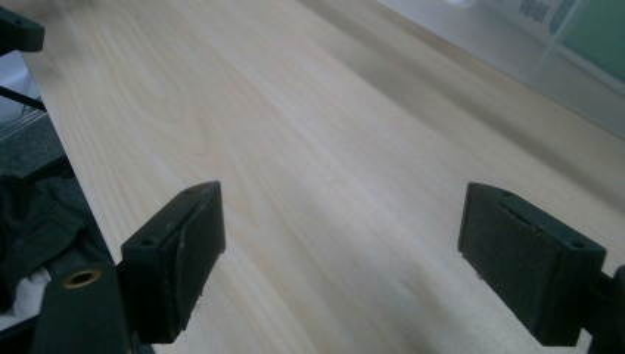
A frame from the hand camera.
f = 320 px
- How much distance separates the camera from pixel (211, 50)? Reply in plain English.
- 8.4 inches or so.
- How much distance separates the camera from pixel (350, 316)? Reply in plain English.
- 5.0 inches or so.
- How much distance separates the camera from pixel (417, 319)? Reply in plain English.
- 4.9 inches or so.
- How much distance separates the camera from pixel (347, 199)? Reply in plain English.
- 6.0 inches or so.
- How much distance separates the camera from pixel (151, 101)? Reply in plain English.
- 7.8 inches or so.
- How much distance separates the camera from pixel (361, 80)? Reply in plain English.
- 7.2 inches or so.
